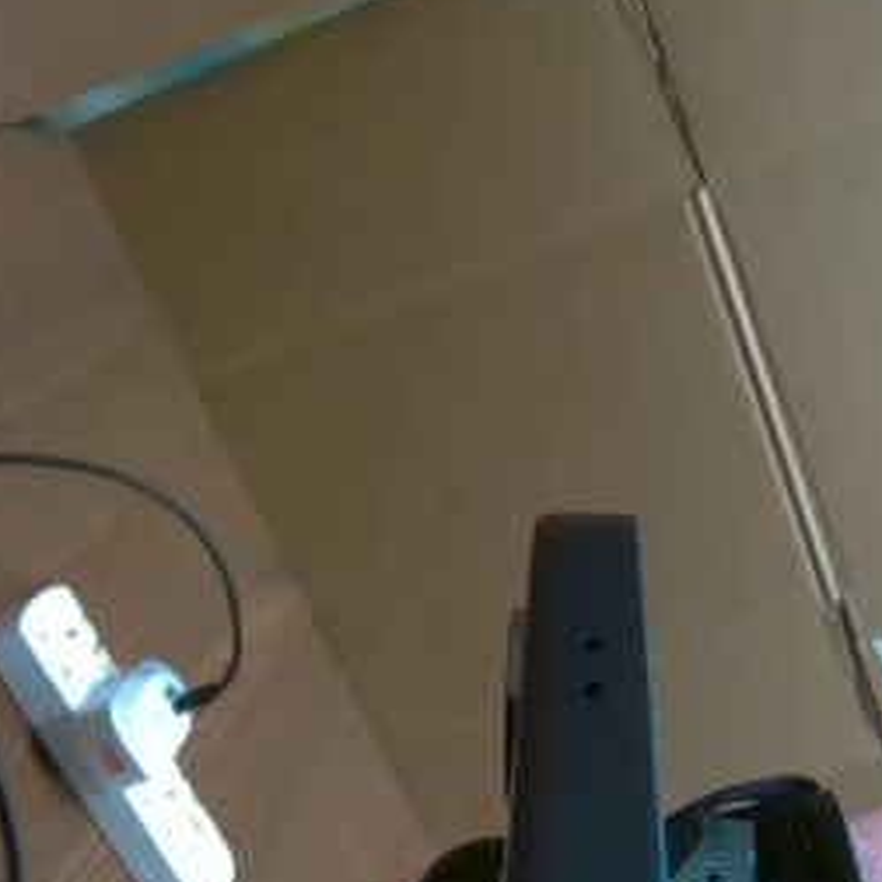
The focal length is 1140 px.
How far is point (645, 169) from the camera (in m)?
0.877
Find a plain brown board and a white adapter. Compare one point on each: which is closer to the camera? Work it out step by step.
Plain brown board: at (400, 197), depth ~ 88.6 cm
White adapter: at (106, 715), depth ~ 57.1 cm
Depths: 57.1 < 88.6
Closer to the camera: white adapter
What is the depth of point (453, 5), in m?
0.837
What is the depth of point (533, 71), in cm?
85.2
